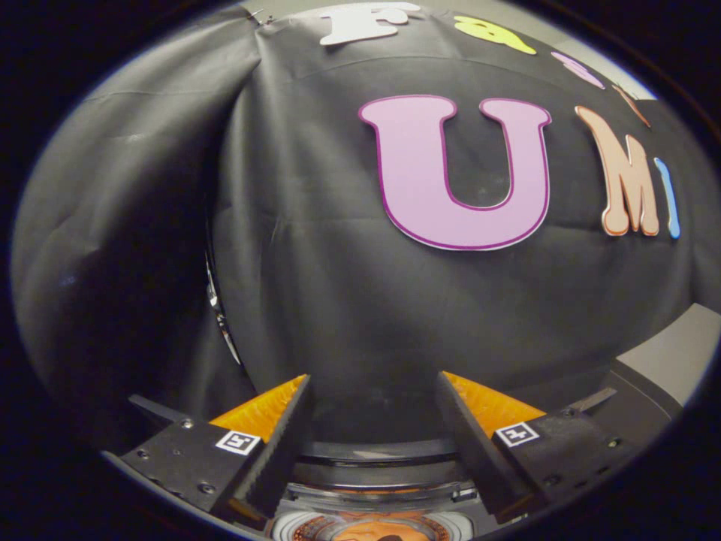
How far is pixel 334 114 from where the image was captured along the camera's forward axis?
0.331 m

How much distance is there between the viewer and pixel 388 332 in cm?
37.8

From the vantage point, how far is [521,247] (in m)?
0.319

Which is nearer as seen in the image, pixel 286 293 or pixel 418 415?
pixel 286 293

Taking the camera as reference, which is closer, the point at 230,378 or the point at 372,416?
the point at 230,378

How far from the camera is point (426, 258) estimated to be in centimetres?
35.3

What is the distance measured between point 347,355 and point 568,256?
1.398ft

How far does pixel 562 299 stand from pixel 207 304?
22.54 inches

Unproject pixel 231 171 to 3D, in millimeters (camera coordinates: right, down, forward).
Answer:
(-169, -148, 264)

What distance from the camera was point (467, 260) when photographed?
13.45 inches

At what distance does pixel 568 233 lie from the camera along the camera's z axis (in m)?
0.295

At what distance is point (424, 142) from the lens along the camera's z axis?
12.32 inches

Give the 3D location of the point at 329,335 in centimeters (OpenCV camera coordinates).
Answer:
(-5.2, 12.0, 38.5)

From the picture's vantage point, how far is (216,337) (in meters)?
0.297

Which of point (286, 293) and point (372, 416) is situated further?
point (372, 416)

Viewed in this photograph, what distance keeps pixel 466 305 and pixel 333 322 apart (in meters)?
0.212

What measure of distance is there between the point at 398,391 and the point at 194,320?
0.362 metres

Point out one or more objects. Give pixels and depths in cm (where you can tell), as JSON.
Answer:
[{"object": "black cloth wall", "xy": [341, 285], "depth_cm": 37.5}, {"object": "washing machine", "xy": [378, 453]}]
